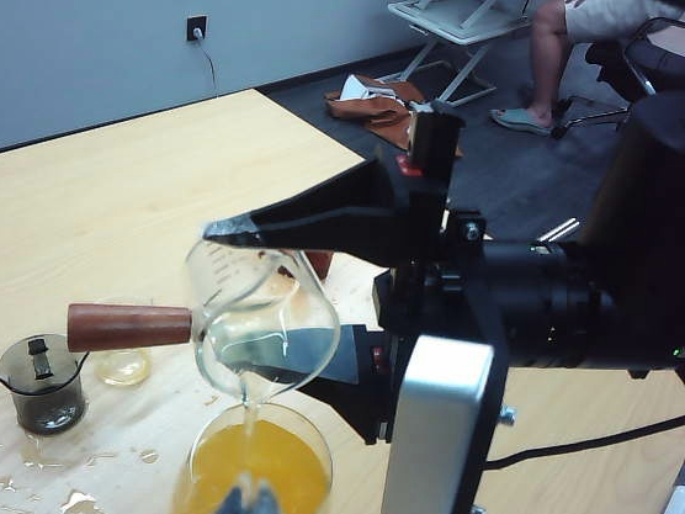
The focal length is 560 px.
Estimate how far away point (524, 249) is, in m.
0.241
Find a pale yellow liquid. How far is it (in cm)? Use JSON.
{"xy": [270, 452], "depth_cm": 27.4}
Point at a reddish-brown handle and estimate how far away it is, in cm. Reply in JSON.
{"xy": [97, 328], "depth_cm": 21.2}
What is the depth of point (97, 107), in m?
2.164
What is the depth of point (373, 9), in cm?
305.0
